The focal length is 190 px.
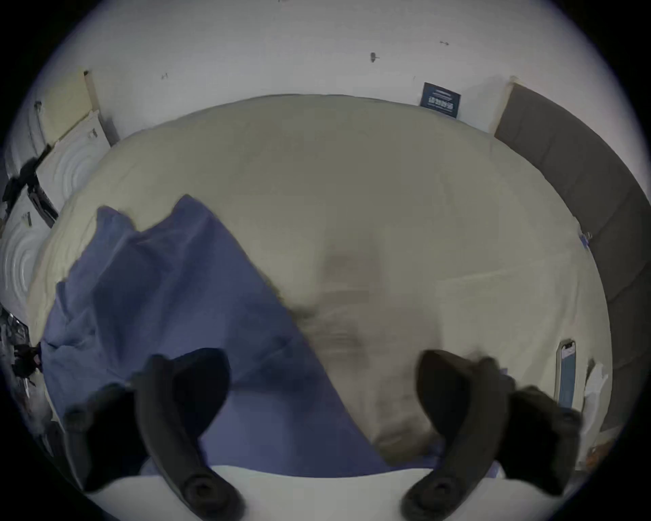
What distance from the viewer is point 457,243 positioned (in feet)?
0.545

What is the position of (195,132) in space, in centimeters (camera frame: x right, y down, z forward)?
(-33.4, -32.9, 34.6)

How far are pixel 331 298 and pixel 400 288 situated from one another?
54 millimetres

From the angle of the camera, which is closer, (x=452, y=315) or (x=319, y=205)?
(x=452, y=315)

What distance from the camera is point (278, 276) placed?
0.487ft

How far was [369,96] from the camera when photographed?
57.1cm

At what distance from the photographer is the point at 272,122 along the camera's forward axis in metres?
0.331

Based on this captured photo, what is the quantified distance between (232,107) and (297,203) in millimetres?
637

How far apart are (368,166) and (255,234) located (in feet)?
0.550

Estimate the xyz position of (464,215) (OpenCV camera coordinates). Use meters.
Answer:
(0.167, -0.054, 0.189)

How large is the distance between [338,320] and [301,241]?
0.235 ft

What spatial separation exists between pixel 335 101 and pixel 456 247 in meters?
0.581

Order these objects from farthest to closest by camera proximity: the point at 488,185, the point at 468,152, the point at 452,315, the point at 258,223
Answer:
the point at 468,152 > the point at 488,185 > the point at 258,223 > the point at 452,315

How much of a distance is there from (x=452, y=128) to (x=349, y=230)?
577 millimetres

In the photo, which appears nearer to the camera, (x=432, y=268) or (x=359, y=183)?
(x=432, y=268)

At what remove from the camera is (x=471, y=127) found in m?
0.479

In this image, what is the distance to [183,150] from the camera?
280 mm

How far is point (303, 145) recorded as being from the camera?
259 millimetres

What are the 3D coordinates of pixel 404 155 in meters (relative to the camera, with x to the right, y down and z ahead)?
(0.123, -0.164, 0.256)

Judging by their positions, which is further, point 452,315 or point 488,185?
point 488,185

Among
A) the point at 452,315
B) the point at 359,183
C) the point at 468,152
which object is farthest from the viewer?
the point at 468,152

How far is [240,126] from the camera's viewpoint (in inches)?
12.95

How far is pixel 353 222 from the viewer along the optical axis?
0.571 feet
